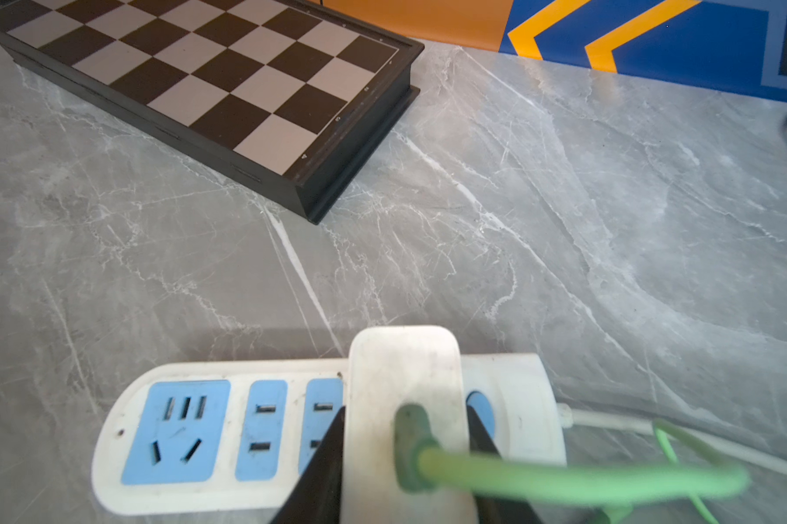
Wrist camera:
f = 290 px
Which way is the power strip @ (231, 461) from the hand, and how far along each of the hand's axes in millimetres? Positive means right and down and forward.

[-70, +31, +6]

